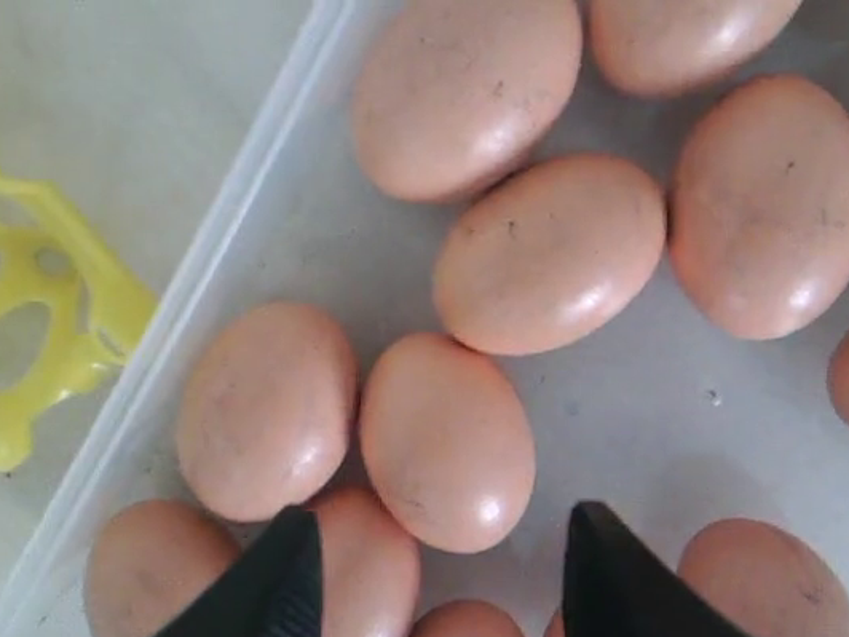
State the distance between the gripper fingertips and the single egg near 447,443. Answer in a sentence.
The gap from the gripper tips to the single egg near 447,443 is around 5.5 centimeters.
